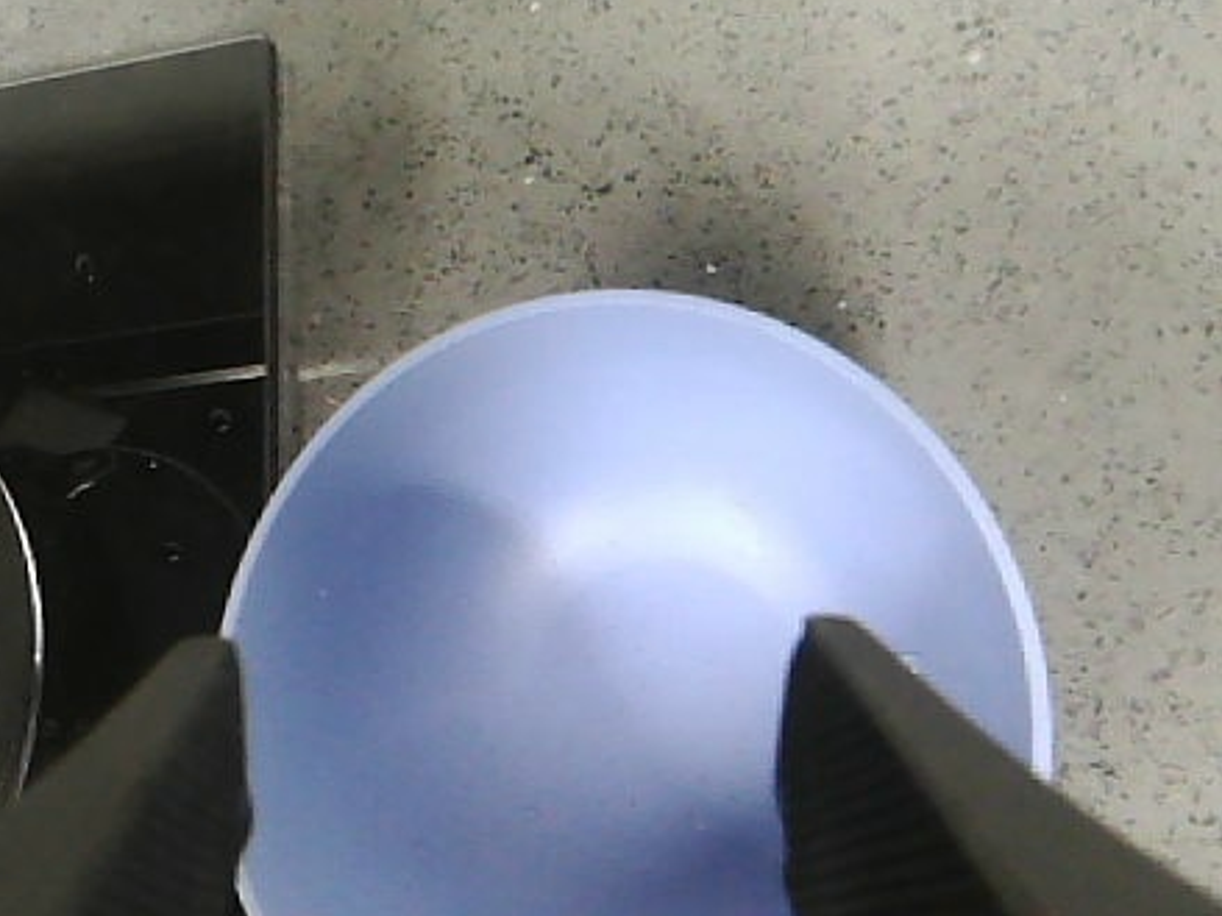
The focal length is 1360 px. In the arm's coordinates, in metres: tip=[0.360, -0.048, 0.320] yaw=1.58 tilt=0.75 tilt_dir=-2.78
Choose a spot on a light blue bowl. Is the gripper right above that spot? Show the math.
Light blue bowl: pixel (533, 577)
Going straight down, the gripper lands at: (810, 778)
Error right in the picture ≈ -0.057 m
Error up in the picture ≈ 0.046 m
Picture right, in the arm's axes = (cos(yaw), sin(yaw)) = (cos(1.58), sin(1.58)) = (-0.009, 1.000)
Picture up, in the arm's axes = (-sin(yaw), cos(yaw)) = (-1.000, -0.009)
Move = error right * picture right + error up * picture up = -0.057 * (-0.009, 1.000) + 0.046 * (-1.000, -0.009) = (-0.045, -0.057) m
Target = tip + move = (0.360, -0.048) + (-0.045, -0.057) = (0.315, -0.105) m
Length of the move = sqrt((-0.045)^2 + (-0.057)^2) = 0.073 m
Lined up (within 0.02 m)? 0.073 >= 0.02, so no
